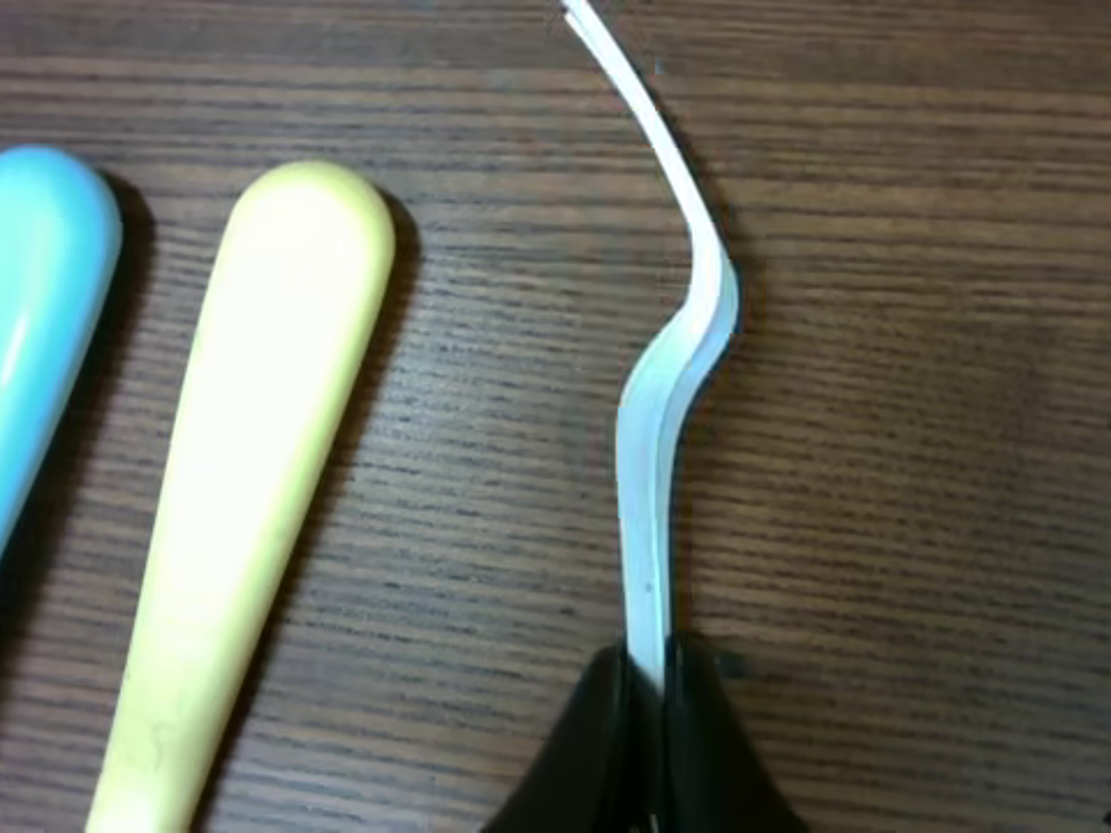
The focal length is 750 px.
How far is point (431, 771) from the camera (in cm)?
10.1
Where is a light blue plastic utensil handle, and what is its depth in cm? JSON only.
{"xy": [31, 239], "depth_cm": 9.5}
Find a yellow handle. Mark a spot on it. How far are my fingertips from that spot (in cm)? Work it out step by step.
Where the fingertips would meet: at (648, 684), depth ~ 9.5 cm
Yellow handle: at (292, 301), depth ~ 9.4 cm
Forward = object depth - fingertip depth = 9.4 - 9.5 = -0.1 cm
Right of the fingertips ~ -4.5 cm
Down from the fingertips ~ -4.8 cm
Total distance = sqrt(forward**2 + right**2 + down**2) = sqrt((-0.1)**2 + (-4.5)**2 + (-4.8)**2) = 6.6 cm
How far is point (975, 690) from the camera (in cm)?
9.9
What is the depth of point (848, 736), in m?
0.099
